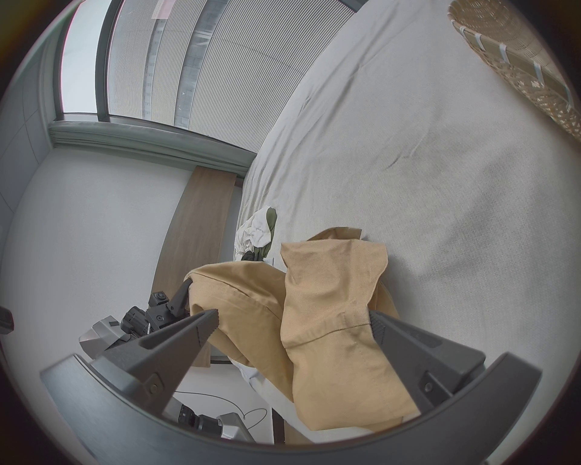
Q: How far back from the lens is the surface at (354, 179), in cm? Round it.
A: 24
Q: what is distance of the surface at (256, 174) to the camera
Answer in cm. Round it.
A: 96
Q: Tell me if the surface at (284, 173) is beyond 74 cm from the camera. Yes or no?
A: No.
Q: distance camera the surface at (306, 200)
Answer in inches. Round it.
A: 14
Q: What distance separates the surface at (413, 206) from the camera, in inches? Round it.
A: 6
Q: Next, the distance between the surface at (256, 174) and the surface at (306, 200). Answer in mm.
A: 718
